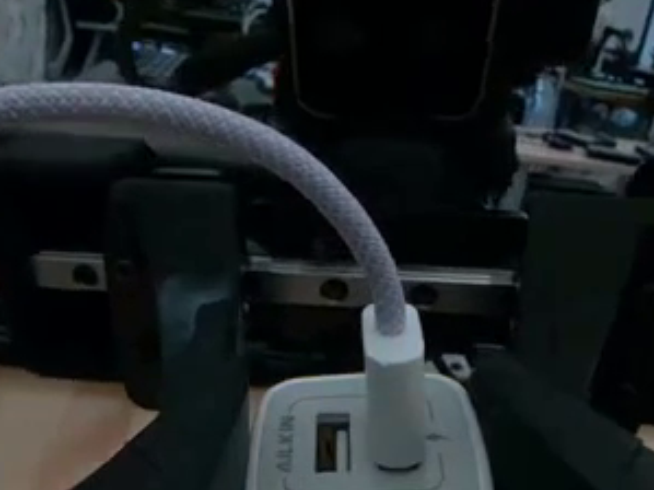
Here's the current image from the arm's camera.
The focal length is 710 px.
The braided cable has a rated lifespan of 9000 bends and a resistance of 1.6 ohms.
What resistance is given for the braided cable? 1.6 ohms
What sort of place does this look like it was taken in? A cluttered indoor workspace
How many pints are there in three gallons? 24 pints
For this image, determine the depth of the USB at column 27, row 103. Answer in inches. 2.8
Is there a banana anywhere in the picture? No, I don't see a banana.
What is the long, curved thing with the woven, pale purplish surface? It is a braided cable.
